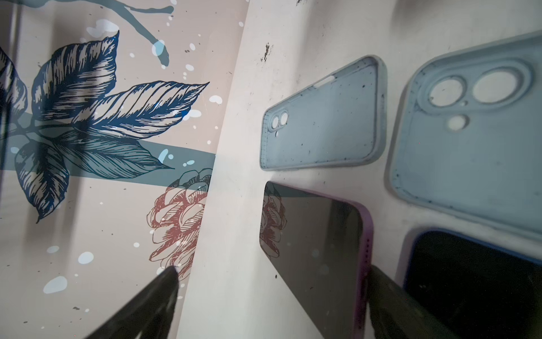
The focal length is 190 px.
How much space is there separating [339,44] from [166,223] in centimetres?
45.4

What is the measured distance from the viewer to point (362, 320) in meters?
0.114

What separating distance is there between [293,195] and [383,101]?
0.102 m

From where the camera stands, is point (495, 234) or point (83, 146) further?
point (83, 146)

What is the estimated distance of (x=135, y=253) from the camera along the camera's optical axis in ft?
1.358

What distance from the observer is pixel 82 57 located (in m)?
0.319

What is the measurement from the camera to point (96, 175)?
0.358m

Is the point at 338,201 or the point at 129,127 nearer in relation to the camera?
the point at 338,201

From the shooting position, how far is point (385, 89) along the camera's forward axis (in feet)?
0.435

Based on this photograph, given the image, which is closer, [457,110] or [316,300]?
[457,110]

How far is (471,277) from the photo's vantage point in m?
0.080

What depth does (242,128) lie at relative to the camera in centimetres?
33.2

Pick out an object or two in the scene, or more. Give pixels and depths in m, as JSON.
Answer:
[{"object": "purple-edged phone", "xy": [317, 249], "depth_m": 0.149}]

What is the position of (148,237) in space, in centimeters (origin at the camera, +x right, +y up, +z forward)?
(-26.8, -14.8, 41.9)

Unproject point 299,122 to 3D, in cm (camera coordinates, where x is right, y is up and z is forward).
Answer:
(3.1, 4.3, 20.3)

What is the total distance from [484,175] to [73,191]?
0.525 meters

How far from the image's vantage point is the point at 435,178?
0.101m

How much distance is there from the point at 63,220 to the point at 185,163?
22.7cm
